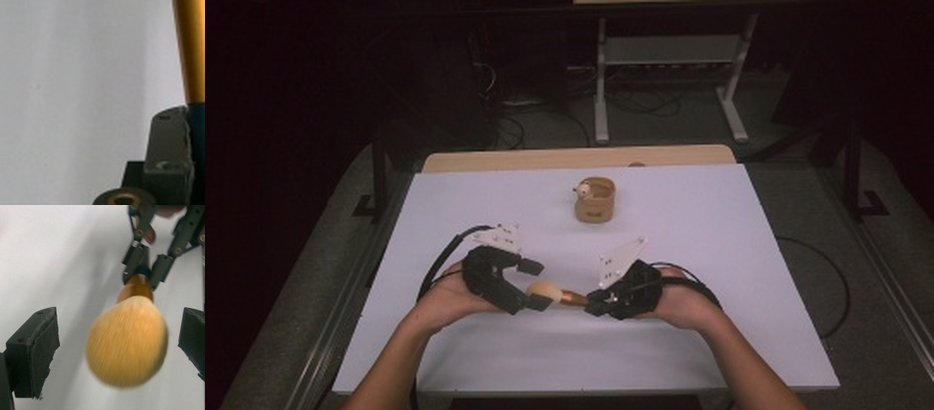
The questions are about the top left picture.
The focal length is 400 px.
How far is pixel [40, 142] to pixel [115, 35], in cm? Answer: 6.3 centimetres.
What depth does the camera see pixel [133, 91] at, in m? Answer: 0.183 metres.
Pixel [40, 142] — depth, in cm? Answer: 17.7 centimetres.
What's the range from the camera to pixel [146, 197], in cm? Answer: 6.6 centimetres.
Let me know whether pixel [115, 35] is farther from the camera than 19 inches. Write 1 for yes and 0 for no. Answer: 0
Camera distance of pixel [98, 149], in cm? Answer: 17.2 centimetres.
